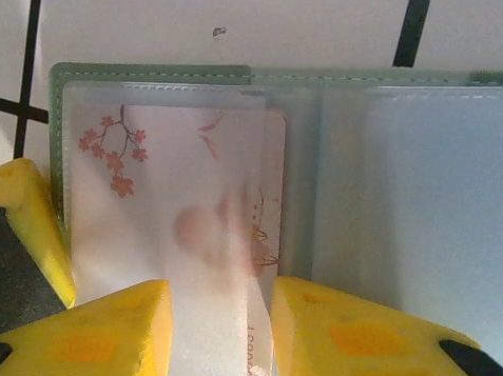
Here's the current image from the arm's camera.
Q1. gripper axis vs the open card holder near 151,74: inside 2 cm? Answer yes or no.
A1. no

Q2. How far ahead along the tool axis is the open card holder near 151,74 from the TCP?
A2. Depth-wise, along the approach, the open card holder near 151,74 lies in front of the fingers by 4 cm.

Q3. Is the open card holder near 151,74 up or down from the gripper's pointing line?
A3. To aim directly at the open card holder near 151,74, the end effector must shift, in its own frame, up.

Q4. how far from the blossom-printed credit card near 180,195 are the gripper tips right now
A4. The gap between the jaw tips and the blossom-printed credit card near 180,195 is about 3 cm.

